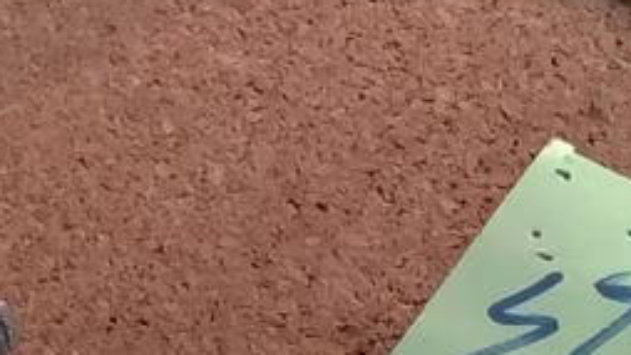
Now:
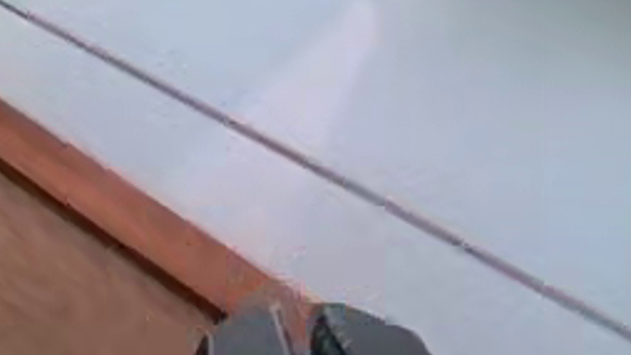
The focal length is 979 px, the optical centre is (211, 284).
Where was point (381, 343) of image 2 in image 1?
on the gripper
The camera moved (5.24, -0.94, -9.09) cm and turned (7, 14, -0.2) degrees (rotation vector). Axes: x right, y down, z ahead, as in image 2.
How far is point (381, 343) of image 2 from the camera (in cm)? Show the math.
In image 1: it moves with the camera, so can't triangulate
Depth by eye ≈ 8.2 cm
